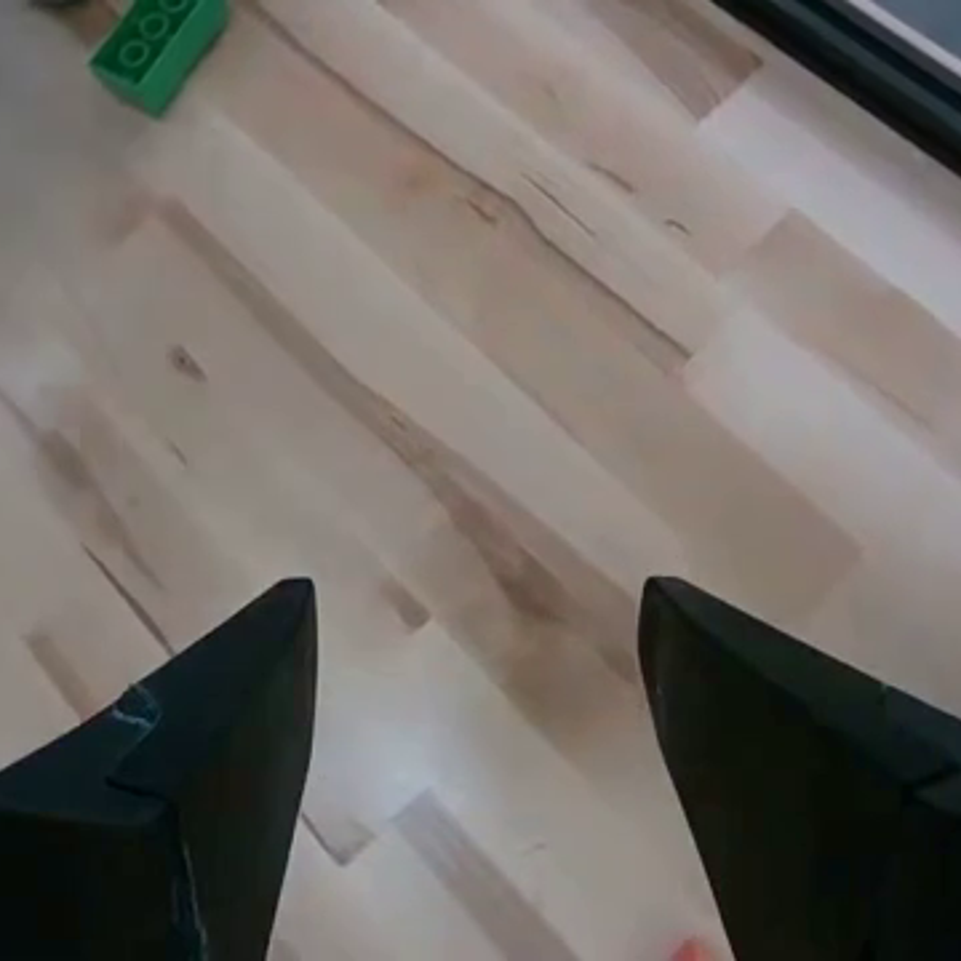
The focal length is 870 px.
How much must you move, and which ways, to put your fingers on the green block at (150,52)? Answer: 5.3 inches to the left, 3.9 inches up, 13.5 inches forward
